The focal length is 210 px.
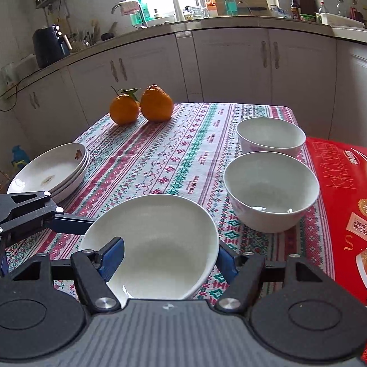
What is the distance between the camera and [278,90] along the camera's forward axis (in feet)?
3.098

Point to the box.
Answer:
[359, 203]

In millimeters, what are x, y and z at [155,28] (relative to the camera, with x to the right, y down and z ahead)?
(-123, -786, 845)

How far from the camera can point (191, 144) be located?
0.394 m

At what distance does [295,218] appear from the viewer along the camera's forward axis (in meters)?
0.180

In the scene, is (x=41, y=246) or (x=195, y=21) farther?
(x=195, y=21)

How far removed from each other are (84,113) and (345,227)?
151.5 centimetres

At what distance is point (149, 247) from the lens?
0.169 metres

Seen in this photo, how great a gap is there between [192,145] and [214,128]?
0.077 m

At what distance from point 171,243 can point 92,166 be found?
295mm

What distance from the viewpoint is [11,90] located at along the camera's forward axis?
1.211 metres

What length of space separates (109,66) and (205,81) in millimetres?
564

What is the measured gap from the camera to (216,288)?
18.1 cm

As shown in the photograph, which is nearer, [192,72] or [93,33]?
[192,72]

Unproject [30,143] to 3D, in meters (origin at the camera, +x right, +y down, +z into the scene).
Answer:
(-1.455, -0.401, 1.603)

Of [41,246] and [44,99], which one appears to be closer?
[41,246]

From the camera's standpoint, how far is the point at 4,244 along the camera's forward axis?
10.7 centimetres

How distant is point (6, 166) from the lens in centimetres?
135.5
